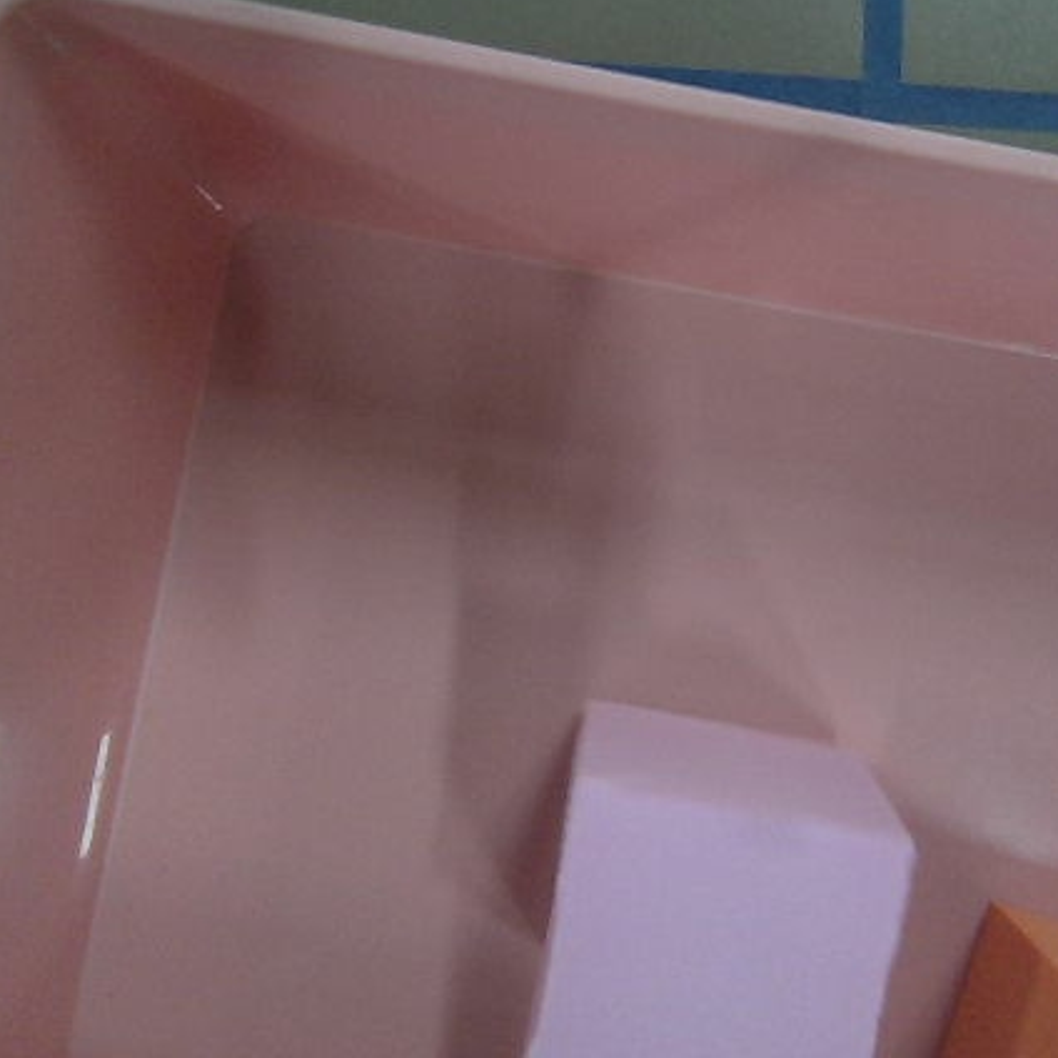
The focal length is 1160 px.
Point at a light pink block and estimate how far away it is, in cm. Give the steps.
Location: (737, 859)
Edges: (559, 878), (899, 931)
Size in pixels = √((899 - 559)² + (931 - 878)²) = 344 px
Actual size ≈ 6.4 cm
Depth = focal length × actual size / size in pixels = 1160 × 6.4 / 344 = 21.6 cm
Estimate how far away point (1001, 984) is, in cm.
25.8
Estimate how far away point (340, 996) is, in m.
0.274
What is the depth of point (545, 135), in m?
0.206
